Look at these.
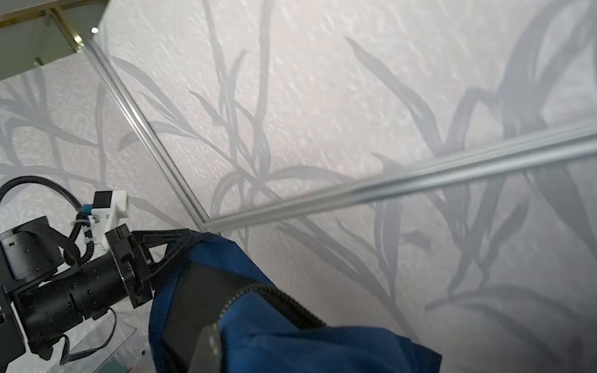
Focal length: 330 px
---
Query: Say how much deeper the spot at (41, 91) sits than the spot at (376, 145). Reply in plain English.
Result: The gap is 0.08 m.
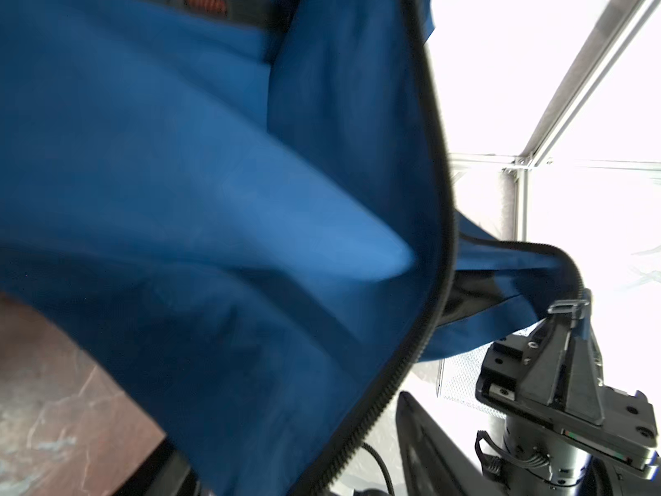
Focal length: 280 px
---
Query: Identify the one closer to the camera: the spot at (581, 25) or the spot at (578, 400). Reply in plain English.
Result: The spot at (578, 400), I think.
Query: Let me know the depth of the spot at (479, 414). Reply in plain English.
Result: The depth is 0.66 m.
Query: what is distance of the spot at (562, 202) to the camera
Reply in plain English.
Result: About 0.78 m.
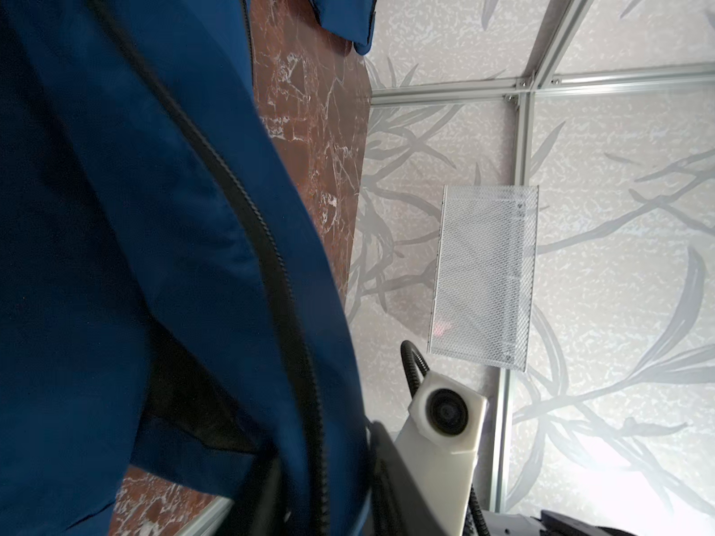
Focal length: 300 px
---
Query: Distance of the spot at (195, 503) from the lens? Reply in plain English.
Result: Roughly 0.27 m.
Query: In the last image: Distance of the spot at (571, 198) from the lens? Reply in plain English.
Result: Somewhere near 0.73 m.
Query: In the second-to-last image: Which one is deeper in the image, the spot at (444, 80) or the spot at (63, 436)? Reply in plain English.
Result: It would be the spot at (444, 80).
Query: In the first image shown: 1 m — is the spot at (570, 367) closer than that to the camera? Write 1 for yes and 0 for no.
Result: 1
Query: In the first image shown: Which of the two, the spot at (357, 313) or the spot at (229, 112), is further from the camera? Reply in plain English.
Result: My answer is the spot at (357, 313).
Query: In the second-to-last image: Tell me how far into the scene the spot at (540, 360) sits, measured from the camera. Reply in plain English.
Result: I'd say 0.22 m.
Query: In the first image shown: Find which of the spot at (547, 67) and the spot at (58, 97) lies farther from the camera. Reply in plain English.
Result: That would be the spot at (58, 97).
